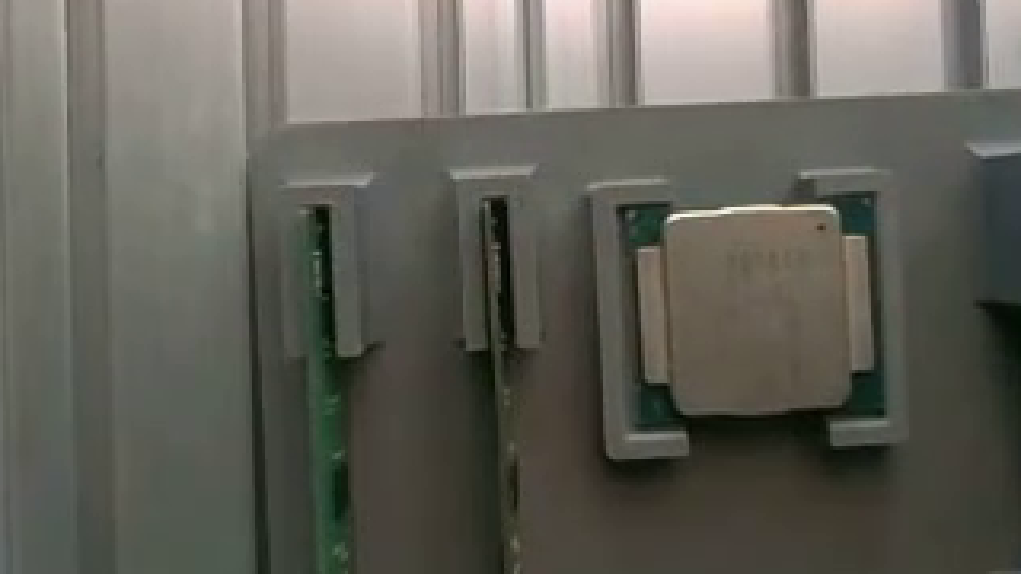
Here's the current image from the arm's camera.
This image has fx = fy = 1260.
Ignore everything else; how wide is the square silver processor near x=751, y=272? Around 38 millimeters across.
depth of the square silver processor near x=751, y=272 The camera is 263 millimeters from the square silver processor near x=751, y=272.
